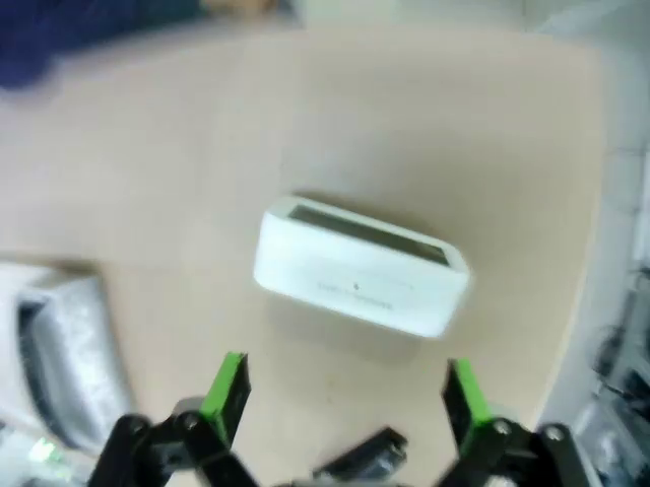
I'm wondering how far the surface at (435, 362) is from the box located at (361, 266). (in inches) 5.9 inches
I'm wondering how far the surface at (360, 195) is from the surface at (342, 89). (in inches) 3.1 inches
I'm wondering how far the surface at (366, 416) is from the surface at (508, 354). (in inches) 5.9 inches
